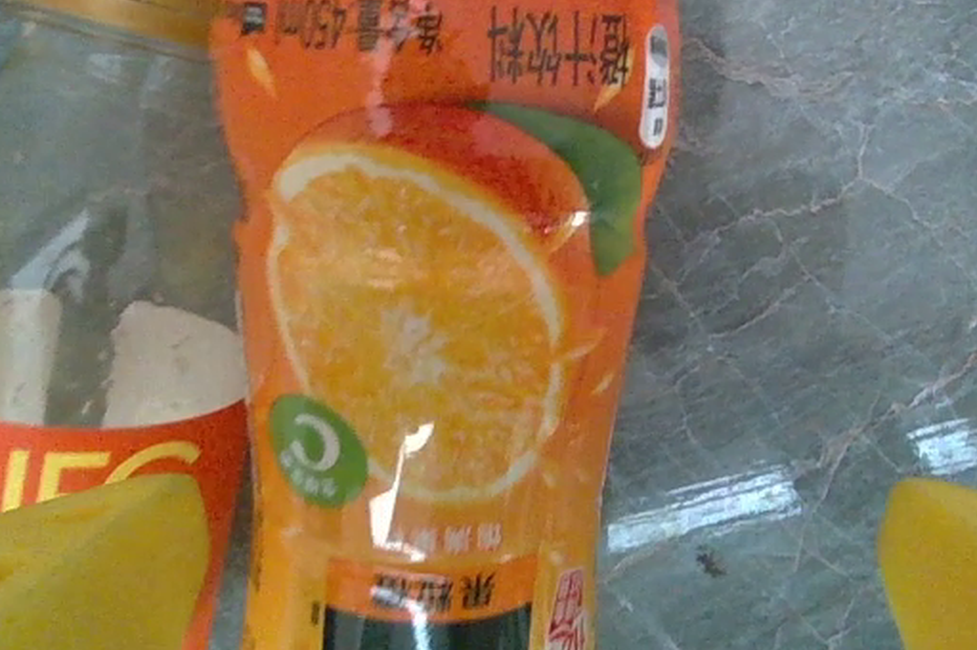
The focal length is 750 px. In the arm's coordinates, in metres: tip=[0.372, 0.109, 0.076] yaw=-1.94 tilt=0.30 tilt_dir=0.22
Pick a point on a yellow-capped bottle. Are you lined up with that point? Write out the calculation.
Yellow-capped bottle: at (94, 218)
Spot straight below the gripper: (548, 498)
Error right in the image ≈ -0.073 m
Error up in the image ≈ 0.033 m
Image right, in the arm's axes = (cos(yaw), sin(yaw)) = (cos(-1.94), sin(-1.94)) = (-0.361, -0.933)
Image up, in the arm's axes = (-sin(yaw), cos(yaw)) = (0.933, -0.361)
Move = error right * image right + error up * image up = -0.073 * (-0.361, -0.933) + 0.033 * (0.933, -0.361) = (0.057, 0.056) m
Goal = tip + move = (0.372, 0.109) + (0.057, 0.056) = (0.429, 0.165) m
Distance to move = sqrt(0.057^2 + 0.056^2) = 0.080 m
Lined up (within 0.02 m)? 0.080 >= 0.02, so no
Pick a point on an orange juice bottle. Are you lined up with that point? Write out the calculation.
Orange juice bottle: at (429, 352)
Spot straight below the gripper: (548, 498)
Error right in the image ≈ -0.013 m
Error up in the image ≈ 0.022 m
Image right, in the arm's axes = (cos(yaw), sin(yaw)) = (cos(-1.94), sin(-1.94)) = (-0.361, -0.933)
Image up, in the arm's axes = (-sin(yaw), cos(yaw)) = (0.933, -0.361)
Move = error right * image right + error up * image up = -0.013 * (-0.361, -0.933) + 0.022 * (0.933, -0.361) = (0.025, 0.004) m
Goal = tip + move = (0.372, 0.109) + (0.025, 0.004) = (0.397, 0.113) m
Distance to move = sqrt(0.025^2 + 0.004^2) = 0.025 m
Lined up (within 0.02 m)? 0.025 >= 0.02, so no
